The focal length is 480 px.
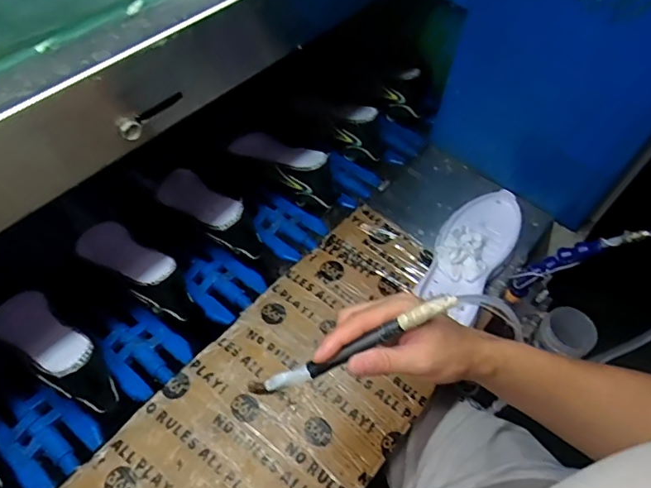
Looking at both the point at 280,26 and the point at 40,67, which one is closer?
the point at 40,67

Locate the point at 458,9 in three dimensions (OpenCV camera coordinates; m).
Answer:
(0.192, -0.337, 0.698)

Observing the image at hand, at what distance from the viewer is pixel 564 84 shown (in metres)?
0.81

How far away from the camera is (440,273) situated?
665 mm

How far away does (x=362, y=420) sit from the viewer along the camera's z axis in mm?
570

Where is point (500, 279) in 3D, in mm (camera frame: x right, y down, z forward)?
(249, 51, 691)

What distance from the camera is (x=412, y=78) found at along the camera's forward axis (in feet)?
2.90

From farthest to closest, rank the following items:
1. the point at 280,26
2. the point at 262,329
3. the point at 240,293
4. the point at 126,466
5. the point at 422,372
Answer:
the point at 280,26 → the point at 240,293 → the point at 262,329 → the point at 126,466 → the point at 422,372

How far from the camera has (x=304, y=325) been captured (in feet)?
2.07

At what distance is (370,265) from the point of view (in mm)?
695

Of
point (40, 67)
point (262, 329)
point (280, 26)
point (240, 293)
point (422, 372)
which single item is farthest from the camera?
point (280, 26)

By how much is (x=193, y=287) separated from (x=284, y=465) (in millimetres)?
281

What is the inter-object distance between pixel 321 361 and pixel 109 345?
0.38 meters

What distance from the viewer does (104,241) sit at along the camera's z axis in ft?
2.21

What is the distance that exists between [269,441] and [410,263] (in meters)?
0.31

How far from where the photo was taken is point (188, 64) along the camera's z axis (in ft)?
2.47

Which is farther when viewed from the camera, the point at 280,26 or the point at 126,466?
the point at 280,26

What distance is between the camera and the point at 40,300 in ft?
2.04

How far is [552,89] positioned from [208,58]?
0.58m

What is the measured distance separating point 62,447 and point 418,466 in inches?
17.55

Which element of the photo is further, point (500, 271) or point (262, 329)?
point (500, 271)

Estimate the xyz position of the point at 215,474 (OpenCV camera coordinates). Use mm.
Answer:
(-118, 248, 522)

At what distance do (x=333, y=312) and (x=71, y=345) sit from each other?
0.32m
